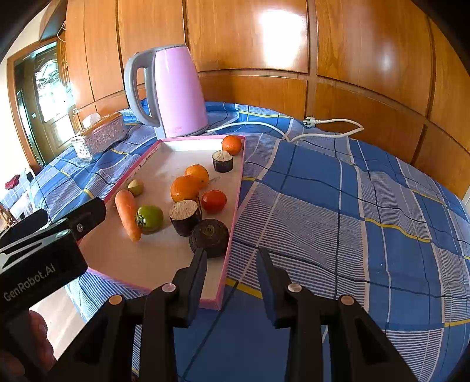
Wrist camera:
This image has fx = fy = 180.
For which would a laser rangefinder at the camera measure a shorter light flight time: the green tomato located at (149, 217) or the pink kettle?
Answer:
the green tomato
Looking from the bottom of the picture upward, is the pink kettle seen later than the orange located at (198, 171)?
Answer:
yes
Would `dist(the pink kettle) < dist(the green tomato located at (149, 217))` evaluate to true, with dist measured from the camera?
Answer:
no
